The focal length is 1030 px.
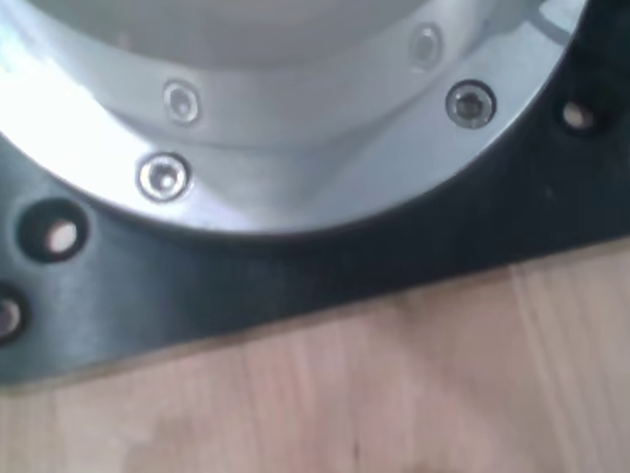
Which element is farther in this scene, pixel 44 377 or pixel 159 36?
pixel 44 377

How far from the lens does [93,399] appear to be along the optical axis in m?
0.189

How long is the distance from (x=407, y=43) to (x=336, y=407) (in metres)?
0.068

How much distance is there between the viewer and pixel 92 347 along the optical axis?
18.6 centimetres

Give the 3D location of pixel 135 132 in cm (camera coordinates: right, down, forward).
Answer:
(-3.1, -1.8, 18.1)

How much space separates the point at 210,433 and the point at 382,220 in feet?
0.162

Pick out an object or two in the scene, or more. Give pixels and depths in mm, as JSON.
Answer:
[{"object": "black base plate", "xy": [546, 193], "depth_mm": 188}, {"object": "wooden table", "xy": [396, 404], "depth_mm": 187}]

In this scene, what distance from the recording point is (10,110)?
18.2cm

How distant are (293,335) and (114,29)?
0.073 meters

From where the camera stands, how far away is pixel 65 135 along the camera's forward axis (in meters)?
0.181

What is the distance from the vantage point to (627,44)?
0.629 feet

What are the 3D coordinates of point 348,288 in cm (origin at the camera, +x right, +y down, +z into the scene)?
(0.6, 0.9, 18.7)

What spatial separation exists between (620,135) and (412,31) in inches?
2.14

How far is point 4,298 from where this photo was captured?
18.9 centimetres

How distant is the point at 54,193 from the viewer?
0.190 metres

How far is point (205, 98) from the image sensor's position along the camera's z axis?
159 mm

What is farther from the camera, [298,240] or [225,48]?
[298,240]
